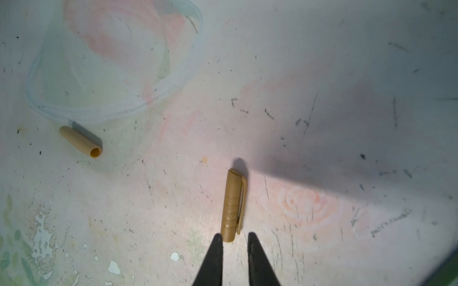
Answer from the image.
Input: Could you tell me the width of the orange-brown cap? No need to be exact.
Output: 19mm
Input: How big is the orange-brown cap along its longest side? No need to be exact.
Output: 62mm
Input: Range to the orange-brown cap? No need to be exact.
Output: 139mm
